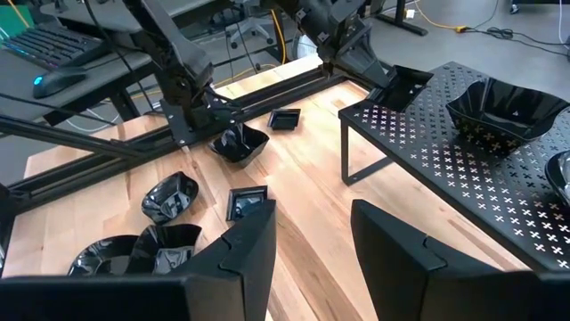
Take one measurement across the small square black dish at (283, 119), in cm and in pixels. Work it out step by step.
Real size ≈ 6.2 cm
Edge pixels: (269, 119), (298, 119)
Size in the image = 298 - 269 = 29 px
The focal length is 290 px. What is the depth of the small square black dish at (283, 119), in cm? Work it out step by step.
Depth = focal length × real size / size in the image = 290 × 6.2 / 29 = 62.0 cm
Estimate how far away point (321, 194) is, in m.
0.462
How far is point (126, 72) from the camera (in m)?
0.771
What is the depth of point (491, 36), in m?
2.531
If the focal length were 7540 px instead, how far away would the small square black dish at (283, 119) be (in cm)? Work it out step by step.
Depth = focal length × real size / size in the image = 7540 × 6.2 / 29 = 1612.0 cm
